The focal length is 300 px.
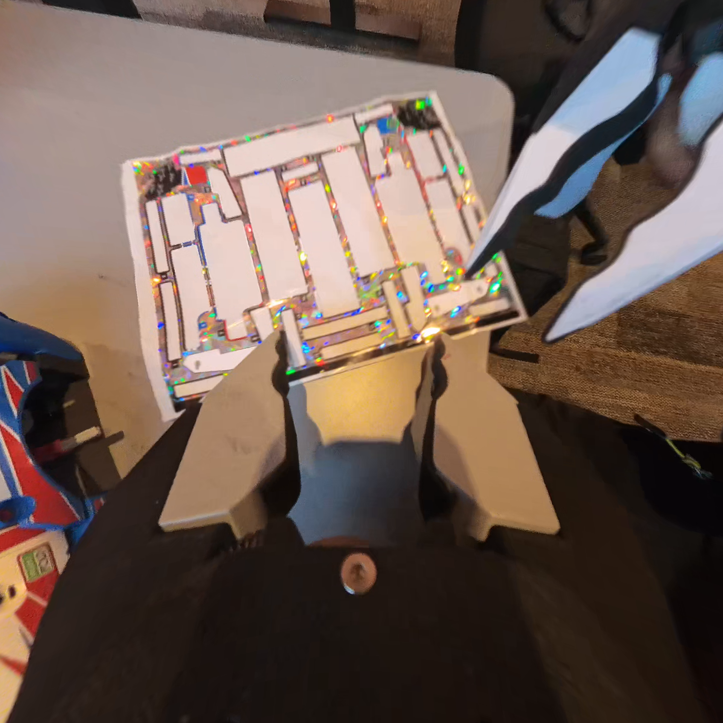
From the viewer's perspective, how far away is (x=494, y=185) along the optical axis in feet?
0.60

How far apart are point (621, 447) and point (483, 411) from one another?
23.9 cm

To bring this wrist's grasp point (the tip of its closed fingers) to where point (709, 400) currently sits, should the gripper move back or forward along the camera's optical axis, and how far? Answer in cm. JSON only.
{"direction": "forward", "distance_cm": 68.6}

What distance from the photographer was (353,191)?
182 millimetres

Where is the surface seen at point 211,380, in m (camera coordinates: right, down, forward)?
(-0.078, 0.010, 0.158)

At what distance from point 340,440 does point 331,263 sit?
9.7cm

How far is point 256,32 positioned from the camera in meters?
1.07

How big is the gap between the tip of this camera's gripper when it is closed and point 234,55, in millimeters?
212

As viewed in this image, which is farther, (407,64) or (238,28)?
(238,28)

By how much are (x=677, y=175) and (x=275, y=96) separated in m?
0.23

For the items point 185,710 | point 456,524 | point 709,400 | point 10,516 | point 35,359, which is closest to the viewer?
point 185,710

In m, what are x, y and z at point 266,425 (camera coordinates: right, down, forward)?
(-0.026, 0.018, 0.083)

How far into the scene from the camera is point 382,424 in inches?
6.08

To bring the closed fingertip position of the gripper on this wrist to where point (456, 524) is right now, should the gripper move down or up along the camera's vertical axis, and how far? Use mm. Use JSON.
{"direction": "down", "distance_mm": 52}

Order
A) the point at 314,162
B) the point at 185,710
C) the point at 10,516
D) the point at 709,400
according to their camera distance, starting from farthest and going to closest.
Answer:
the point at 709,400 → the point at 314,162 → the point at 10,516 → the point at 185,710

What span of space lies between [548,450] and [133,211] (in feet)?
0.77

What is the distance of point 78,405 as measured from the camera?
0.15 metres

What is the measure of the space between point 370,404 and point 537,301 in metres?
0.47

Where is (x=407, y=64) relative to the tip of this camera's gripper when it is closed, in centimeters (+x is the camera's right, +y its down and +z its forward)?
(3.1, -18.3, 5.0)

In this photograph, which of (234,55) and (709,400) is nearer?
(234,55)

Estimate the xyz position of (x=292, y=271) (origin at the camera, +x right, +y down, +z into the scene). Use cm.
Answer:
(-3.9, -5.1, 17.1)

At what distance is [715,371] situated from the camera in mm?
857

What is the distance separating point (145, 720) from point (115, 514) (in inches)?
1.45

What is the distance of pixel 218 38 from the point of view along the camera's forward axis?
20.5 cm

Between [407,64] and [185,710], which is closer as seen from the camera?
[185,710]

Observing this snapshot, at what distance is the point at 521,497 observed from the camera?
0.214 feet

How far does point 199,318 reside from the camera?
16.5 cm
